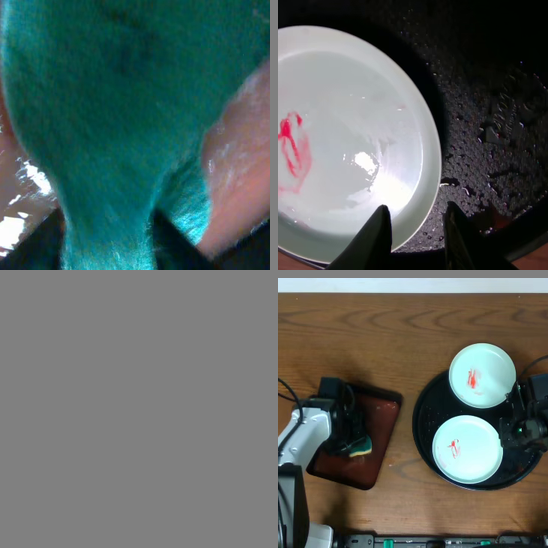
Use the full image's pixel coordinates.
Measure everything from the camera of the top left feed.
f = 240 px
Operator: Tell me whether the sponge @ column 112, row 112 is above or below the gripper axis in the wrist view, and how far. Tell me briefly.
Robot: That's 43 millimetres up, gripper frame.
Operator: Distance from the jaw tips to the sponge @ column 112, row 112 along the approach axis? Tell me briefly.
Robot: Around 6 millimetres to go.
